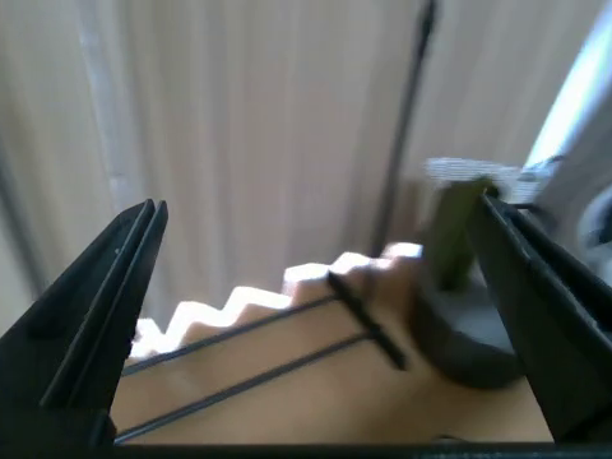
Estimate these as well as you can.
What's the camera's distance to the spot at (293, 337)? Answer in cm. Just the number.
116.7

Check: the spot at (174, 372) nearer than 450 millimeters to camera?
no

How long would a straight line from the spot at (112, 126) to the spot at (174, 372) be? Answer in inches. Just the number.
24.6

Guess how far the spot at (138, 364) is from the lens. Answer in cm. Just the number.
104.1

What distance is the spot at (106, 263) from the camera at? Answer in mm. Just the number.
164

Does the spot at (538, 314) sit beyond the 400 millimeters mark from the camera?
no

